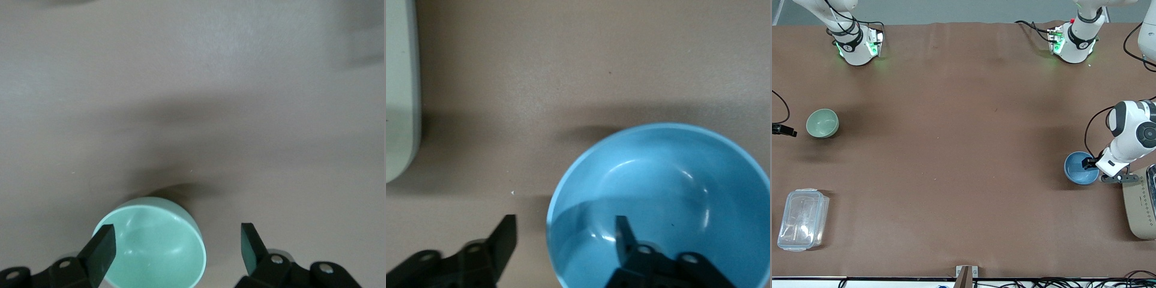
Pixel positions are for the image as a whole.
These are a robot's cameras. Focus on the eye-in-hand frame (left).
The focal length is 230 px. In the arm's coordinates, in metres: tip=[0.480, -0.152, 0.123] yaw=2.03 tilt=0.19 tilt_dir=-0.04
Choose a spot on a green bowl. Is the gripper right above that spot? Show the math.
Green bowl: pixel (152, 247)
Going straight down, the gripper lands at: (193, 164)
Offset right in the picture ≈ -0.056 m
Offset up in the picture ≈ -0.120 m
Picture right, in the arm's axes = (cos(yaw), sin(yaw)) = (cos(2.03), sin(2.03)) = (-0.443, 0.896)
Picture up, in the arm's axes = (-sin(yaw), cos(yaw)) = (-0.896, -0.443)
Move = offset right · picture right + offset up · picture up = -0.056 · (-0.443, 0.896) + (-0.120) · (-0.896, -0.443) = (0.132, 0.003) m
Target = tip + move = (0.480, -0.152) + (0.132, 0.003) = (0.612, -0.149) m
Distance to move = √(0.132² + 0.003²) = 0.132 m
Lined up (within 0.02 m)? 0.132 ≥ 0.02, so no
